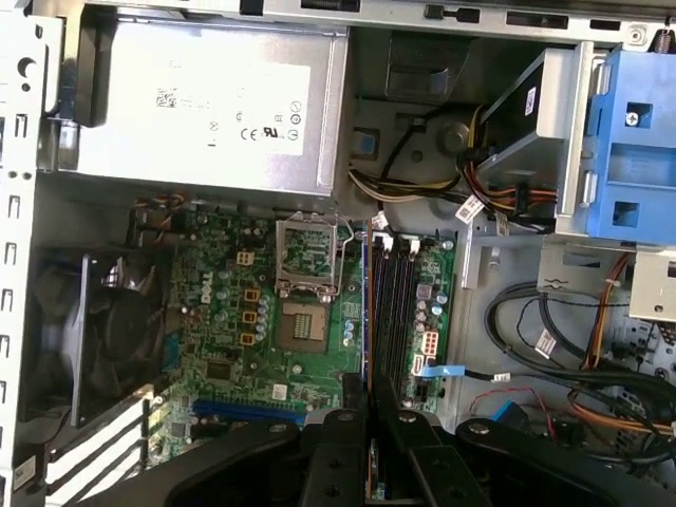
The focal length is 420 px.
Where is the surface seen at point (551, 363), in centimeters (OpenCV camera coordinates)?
(17.5, 8.7, 33.9)

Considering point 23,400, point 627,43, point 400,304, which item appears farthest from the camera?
point 400,304

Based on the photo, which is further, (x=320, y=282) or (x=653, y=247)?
(x=320, y=282)

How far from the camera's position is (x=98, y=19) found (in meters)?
0.201

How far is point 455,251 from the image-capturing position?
346 millimetres

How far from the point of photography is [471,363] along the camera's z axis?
35.3 cm

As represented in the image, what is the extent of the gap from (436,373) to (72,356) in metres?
0.245

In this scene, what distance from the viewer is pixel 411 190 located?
33.8cm

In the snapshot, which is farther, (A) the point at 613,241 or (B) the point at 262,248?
(B) the point at 262,248

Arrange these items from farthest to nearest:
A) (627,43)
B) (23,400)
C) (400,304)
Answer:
(400,304), (23,400), (627,43)

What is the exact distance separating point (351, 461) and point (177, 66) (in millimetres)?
196

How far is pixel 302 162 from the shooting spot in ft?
0.659

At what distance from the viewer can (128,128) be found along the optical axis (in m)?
0.205

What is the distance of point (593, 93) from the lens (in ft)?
0.621

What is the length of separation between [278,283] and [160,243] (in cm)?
9.6

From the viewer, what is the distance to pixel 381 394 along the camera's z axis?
137 millimetres

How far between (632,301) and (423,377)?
0.183 m

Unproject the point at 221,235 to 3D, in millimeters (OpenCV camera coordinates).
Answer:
(-98, -19, 348)

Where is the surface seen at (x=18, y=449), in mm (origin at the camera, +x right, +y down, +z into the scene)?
(-158, 94, 204)

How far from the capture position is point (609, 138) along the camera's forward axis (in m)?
0.182

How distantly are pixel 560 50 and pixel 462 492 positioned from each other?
0.198 meters

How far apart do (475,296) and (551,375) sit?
8.6 centimetres
